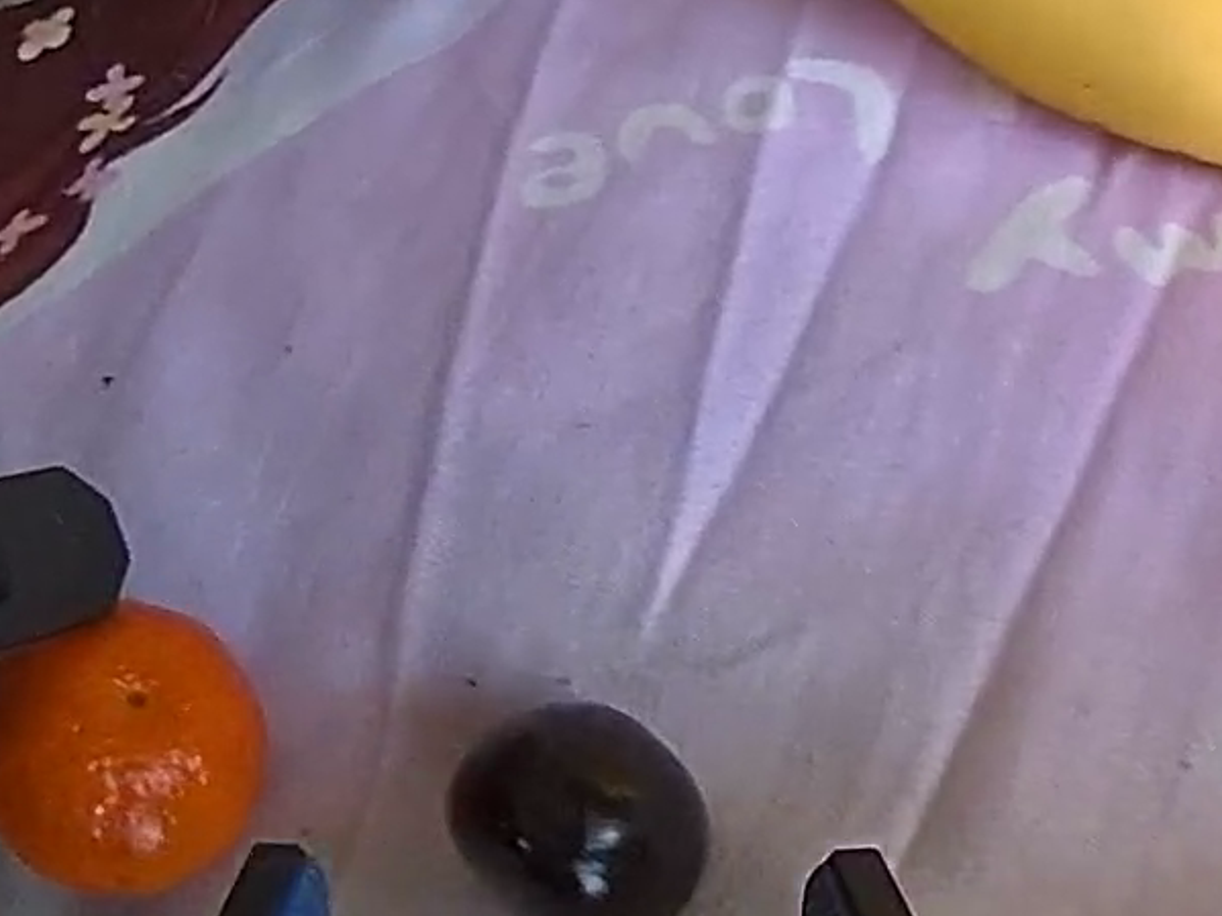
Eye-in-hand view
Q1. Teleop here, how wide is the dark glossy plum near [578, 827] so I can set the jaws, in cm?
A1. 2.8 cm

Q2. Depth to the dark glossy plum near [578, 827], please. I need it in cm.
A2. 12.6 cm

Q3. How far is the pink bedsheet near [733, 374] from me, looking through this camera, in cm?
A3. 16.1 cm

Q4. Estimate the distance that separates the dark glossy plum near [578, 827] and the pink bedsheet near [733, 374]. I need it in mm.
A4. 66 mm

